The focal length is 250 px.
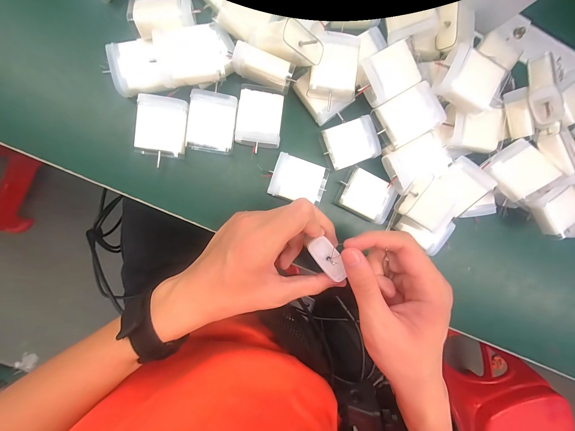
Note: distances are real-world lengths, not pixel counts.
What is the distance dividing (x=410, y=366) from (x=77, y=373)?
0.277 metres

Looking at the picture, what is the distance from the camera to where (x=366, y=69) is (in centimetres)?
22.2

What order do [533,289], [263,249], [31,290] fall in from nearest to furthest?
[263,249]
[533,289]
[31,290]

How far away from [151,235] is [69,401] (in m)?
0.210

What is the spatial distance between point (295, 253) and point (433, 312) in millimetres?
119

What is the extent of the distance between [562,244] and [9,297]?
1.451m

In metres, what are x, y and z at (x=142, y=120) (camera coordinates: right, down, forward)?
(-0.126, -0.083, 0.221)

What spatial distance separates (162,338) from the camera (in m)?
0.209

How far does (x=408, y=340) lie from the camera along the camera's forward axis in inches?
7.33

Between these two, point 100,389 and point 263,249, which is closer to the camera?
point 263,249

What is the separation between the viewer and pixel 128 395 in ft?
0.719

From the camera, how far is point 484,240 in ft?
0.957

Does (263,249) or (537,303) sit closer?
(263,249)

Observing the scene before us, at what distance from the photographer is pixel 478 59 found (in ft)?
0.694

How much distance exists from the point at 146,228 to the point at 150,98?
0.746ft

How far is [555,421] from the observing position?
67.3 cm

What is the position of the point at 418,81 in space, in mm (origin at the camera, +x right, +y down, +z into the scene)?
(118, -121, 229)

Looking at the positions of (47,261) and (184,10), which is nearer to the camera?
(184,10)

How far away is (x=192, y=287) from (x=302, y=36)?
0.220 metres

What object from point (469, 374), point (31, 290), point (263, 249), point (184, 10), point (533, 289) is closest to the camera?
point (263, 249)

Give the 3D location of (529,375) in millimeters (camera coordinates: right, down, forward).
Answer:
(660, 436, 691)

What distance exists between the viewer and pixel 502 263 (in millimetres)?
287

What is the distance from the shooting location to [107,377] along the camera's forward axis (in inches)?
8.91
